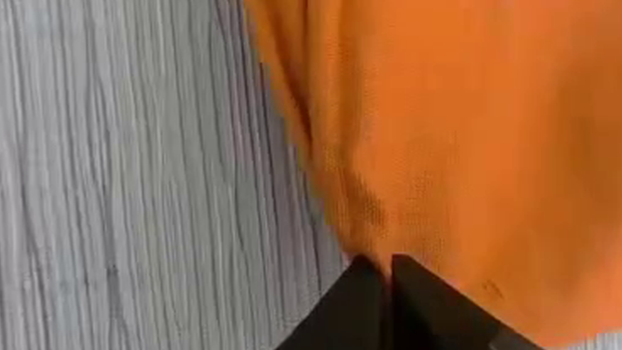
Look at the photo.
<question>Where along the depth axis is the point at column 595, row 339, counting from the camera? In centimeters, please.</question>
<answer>17.0 cm</answer>
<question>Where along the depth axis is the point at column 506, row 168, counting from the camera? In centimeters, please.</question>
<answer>14.8 cm</answer>
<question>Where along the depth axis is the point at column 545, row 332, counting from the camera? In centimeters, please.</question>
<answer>15.7 cm</answer>
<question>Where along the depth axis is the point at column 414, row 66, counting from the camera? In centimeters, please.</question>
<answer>13.6 cm</answer>
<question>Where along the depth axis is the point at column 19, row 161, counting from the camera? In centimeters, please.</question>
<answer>11.9 cm</answer>
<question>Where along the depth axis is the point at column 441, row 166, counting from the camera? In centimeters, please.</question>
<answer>13.9 cm</answer>
